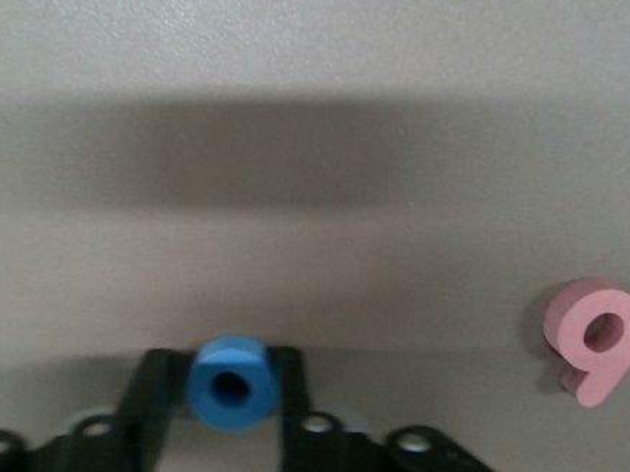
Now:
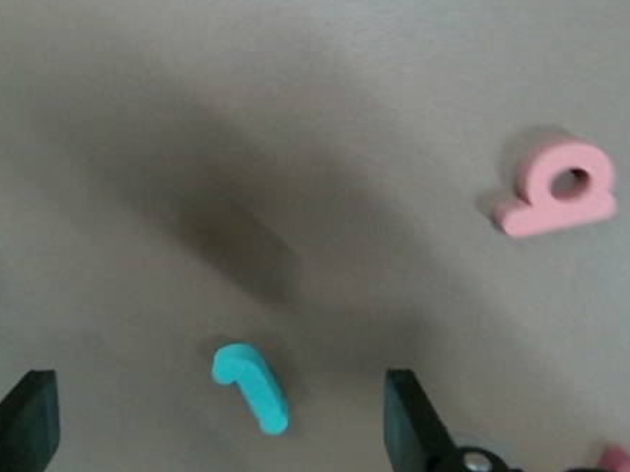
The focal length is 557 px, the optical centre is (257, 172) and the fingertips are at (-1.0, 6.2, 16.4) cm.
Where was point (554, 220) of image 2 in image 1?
[613, 376]
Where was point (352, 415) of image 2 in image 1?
out of view
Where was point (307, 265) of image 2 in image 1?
out of view
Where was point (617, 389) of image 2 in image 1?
out of view
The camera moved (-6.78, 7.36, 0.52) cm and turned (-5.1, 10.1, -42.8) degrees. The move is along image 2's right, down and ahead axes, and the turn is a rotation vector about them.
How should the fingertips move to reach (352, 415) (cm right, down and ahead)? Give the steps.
In image 1: out of view, so can't triangulate
Depth ≈ 18.9 cm
Right of the camera = (x - centre x) · depth / focal length = (352 - 257) · 18.9 / 557 = 3.2 cm
Down from the camera = (y - centre y) · depth / focal length = (415 - 172) · 18.9 / 557 = 8.2 cm
Offset = (right, down, depth) - fingertips = (3.2, 8.2, 18.9) - (-1.0, 6.2, 16.4) = (4.2, 2.0, 2.5) cm
Between the fingers? no
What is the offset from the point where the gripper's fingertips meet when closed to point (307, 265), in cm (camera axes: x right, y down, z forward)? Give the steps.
In image 1: out of view, so can't triangulate
Depth ≈ 17.4 cm
Right of the camera = (x - centre x) · depth / focal length = (307 - 257) · 17.4 / 557 = 1.6 cm
Down from the camera = (y - centre y) · depth / focal length = (265 - 172) · 17.4 / 557 = 2.9 cm
Offset = (right, down, depth) - fingertips = (1.6, 2.9, 17.4) - (-1.0, 6.2, 16.4) = (2.6, -3.3, 1.0) cm
Between the fingers? no
